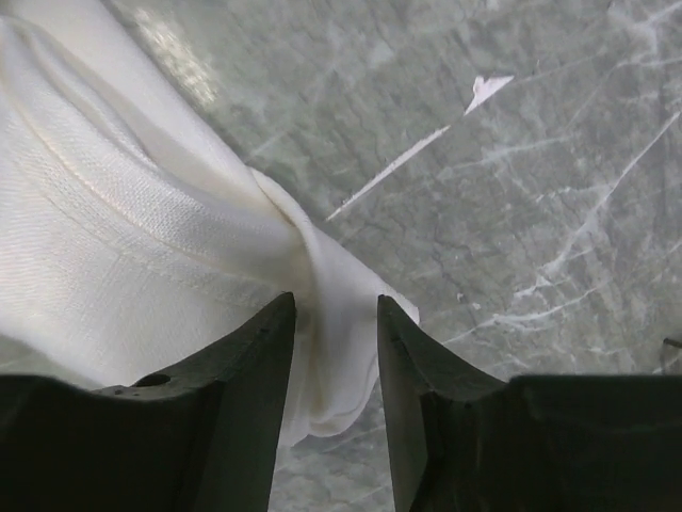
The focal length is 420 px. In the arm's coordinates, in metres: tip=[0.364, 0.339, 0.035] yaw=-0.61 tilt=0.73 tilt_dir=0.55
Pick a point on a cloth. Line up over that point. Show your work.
Cloth: at (145, 242)
Spot straight below the gripper: (330, 302)
Error right in the image ≈ -0.059 m
Error up in the image ≈ 0.027 m
Image right, in the arm's axes = (cos(yaw), sin(yaw)) = (cos(-0.61), sin(-0.61)) = (0.820, -0.573)
Image up, in the arm's axes = (-sin(yaw), cos(yaw)) = (0.573, 0.820)
Move = error right × image right + error up × image up = -0.059 × (0.820, -0.573) + 0.027 × (0.573, 0.820) = (-0.033, 0.056) m
Target = tip + move = (0.364, 0.339) + (-0.033, 0.056) = (0.331, 0.395) m
Length of the move = √((-0.033)² + 0.056²) = 0.065 m
Lined up before the move (within 0.02 m)? 0.065 ≥ 0.02, so no
